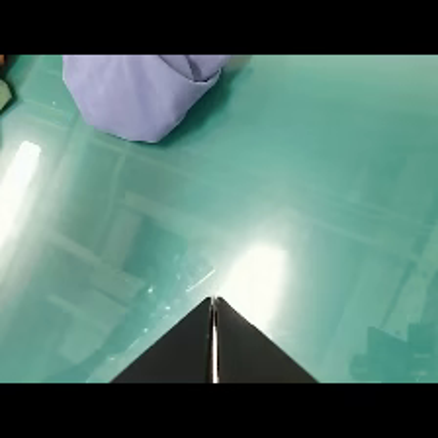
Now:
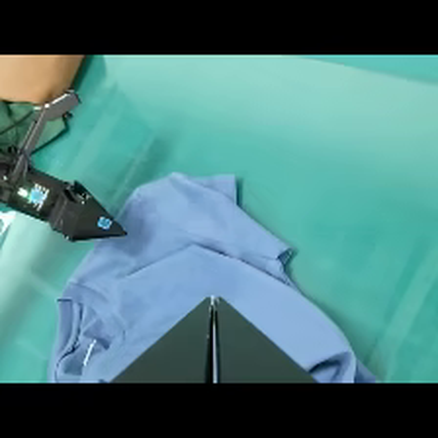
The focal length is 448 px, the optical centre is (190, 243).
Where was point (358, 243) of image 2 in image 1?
[347, 223]
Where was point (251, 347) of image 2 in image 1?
on the gripper
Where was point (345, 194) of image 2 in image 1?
[330, 161]
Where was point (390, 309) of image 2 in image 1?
[387, 306]
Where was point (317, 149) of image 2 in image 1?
[295, 104]
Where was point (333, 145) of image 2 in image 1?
[314, 98]
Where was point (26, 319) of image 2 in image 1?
out of view
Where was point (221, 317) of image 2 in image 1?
on the gripper
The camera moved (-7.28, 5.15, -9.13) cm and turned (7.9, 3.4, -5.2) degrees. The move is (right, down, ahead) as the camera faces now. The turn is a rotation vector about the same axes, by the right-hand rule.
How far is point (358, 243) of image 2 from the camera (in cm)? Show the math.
Same point in image 1: (347, 223)
Lens distortion: small
With the camera's turn undone = (347, 223) rotated by (-7.9, -3.4, 5.2) degrees = (317, 298)
Shift in y = 298 - 243 = 55 px
Pixels from centre = 298 - 243 = 55 px
Depth = (focal length · move down - pixels from centre · move ahead) / shift = (448 · 5.15 - 55 · (-9.13)) / 55 = (2307.2 - (-502.15)) / 55 = 2809.35 / 55 = 51.1 cm
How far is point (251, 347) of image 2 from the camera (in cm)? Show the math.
Same point in image 1: it moves with the camera, so can't triangulate
Depth by eye ≈ 12.4 cm
